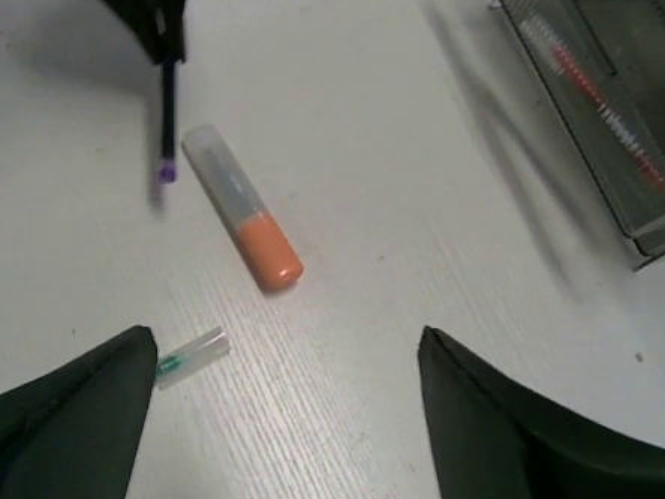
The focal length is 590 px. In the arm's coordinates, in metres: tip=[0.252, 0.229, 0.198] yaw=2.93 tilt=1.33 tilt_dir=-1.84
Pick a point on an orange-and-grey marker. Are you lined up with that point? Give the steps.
Orange-and-grey marker: pixel (276, 267)
Spot straight below the gripper: (223, 451)
Gap right in the image ≈ 0.022 m
Gap up in the image ≈ 0.101 m
Image right, in the arm's axes = (cos(yaw), sin(yaw)) = (cos(2.93), sin(2.93)) = (-0.978, 0.210)
Image up, in the arm's axes = (-sin(yaw), cos(yaw)) = (-0.210, -0.978)
Move = gap right × image right + gap up × image up = 0.022 × (-0.978, 0.210) + 0.101 × (-0.210, -0.978) = (-0.043, -0.094) m
Goal = tip + move = (0.252, 0.229) + (-0.043, -0.094) = (0.209, 0.135) m
Length of the move = √((-0.043)² + (-0.094)²) = 0.103 m
Lined up (within 0.02 m)? 0.103 ≥ 0.02, so no
